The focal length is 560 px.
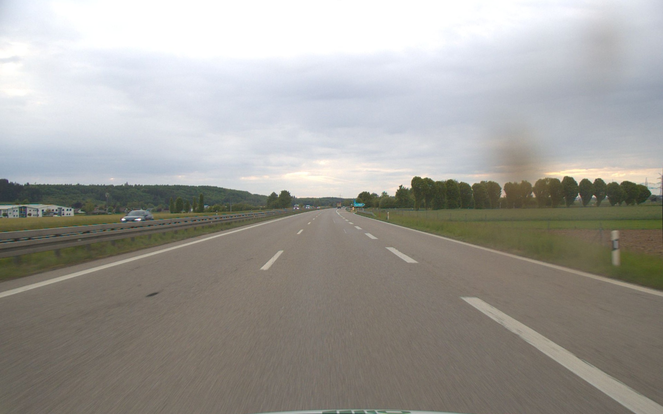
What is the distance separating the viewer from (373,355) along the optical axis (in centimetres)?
583

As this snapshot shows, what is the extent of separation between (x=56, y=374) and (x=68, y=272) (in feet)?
28.9

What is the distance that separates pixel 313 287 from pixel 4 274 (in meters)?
6.58

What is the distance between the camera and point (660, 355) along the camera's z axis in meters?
5.88

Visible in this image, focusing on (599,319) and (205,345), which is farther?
(599,319)

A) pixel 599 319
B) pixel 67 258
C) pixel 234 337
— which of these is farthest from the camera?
pixel 67 258

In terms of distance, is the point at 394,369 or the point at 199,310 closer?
the point at 394,369

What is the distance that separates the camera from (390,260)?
629 inches

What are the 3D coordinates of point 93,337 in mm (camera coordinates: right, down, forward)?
(-2776, 1459, 6349)

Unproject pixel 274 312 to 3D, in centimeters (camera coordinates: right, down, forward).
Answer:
(-90, 150, 805)

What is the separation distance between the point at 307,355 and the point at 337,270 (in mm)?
7618

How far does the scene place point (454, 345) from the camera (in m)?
6.19

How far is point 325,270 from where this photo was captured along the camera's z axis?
13493 millimetres

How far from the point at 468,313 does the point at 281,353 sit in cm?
344

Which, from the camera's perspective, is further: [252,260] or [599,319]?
[252,260]

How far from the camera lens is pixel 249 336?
6.56 m

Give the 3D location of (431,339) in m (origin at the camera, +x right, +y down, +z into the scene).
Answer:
(1.12, 1.53, 6.59)

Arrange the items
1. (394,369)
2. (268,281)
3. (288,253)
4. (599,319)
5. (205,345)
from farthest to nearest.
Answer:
(288,253)
(268,281)
(599,319)
(205,345)
(394,369)

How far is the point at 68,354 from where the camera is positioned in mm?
5763

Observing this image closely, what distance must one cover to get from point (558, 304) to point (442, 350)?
3715mm

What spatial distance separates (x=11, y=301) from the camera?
900 cm

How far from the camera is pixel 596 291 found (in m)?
10.4

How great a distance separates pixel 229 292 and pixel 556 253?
1117 centimetres
